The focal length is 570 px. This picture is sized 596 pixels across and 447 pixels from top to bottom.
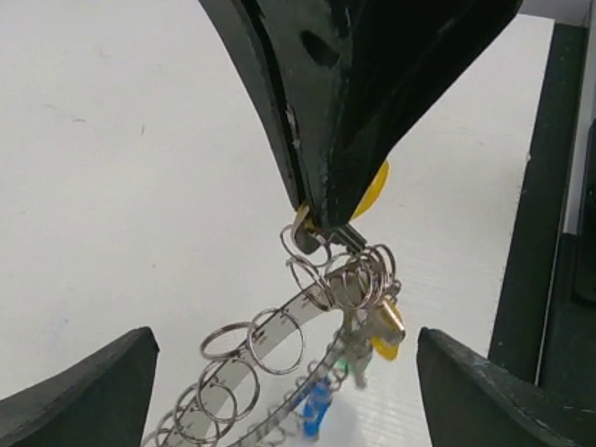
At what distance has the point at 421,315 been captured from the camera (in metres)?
0.409

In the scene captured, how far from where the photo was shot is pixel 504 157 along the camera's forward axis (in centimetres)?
50.5

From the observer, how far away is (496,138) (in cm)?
51.9

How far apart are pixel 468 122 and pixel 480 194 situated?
86 millimetres

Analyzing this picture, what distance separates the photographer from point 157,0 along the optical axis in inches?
26.78

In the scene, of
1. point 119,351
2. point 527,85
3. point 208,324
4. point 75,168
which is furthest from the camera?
point 527,85

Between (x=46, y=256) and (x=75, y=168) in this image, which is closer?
(x=46, y=256)

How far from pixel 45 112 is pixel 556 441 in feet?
1.917

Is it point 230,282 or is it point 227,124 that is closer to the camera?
point 230,282

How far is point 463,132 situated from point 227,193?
22.1cm

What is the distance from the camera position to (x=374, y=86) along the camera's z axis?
0.133 m

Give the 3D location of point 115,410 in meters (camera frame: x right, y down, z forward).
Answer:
(-0.038, 0.039, 0.114)

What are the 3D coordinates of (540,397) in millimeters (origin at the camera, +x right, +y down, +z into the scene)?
(42, 30, 96)

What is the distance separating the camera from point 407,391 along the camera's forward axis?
1.224 feet

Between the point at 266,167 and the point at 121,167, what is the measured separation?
0.132m

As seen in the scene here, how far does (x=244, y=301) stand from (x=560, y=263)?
241mm

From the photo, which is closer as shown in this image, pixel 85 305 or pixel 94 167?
pixel 85 305

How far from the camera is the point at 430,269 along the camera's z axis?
43.4 centimetres

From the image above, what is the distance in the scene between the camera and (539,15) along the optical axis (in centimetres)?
68.3

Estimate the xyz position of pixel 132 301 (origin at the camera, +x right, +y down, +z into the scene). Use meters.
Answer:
(-0.126, 0.059, 0.423)

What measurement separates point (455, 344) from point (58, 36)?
2.112 feet

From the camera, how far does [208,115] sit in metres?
0.550

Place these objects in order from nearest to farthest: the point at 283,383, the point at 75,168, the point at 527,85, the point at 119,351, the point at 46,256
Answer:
the point at 119,351 < the point at 283,383 < the point at 46,256 < the point at 75,168 < the point at 527,85
